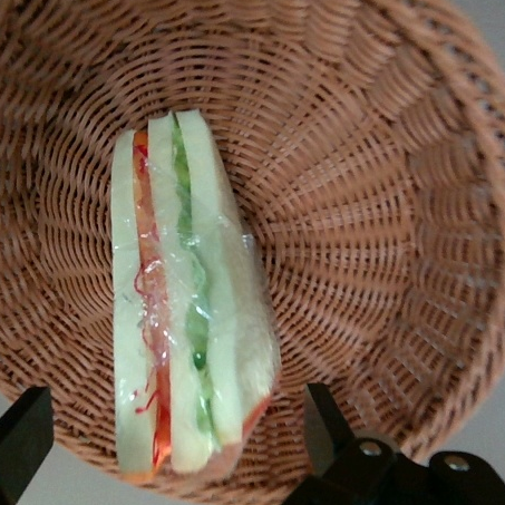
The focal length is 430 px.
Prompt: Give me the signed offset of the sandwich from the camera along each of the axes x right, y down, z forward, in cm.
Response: (-1.6, 2.8, 14.7)

